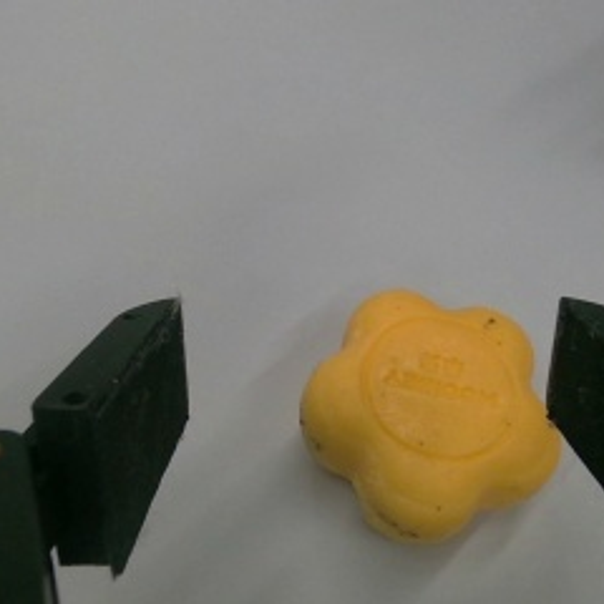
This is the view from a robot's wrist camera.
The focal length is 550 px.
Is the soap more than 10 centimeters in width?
Nope
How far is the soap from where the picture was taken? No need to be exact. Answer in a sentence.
Along the camera's viewing axis, the soap is 13 centimeters out.
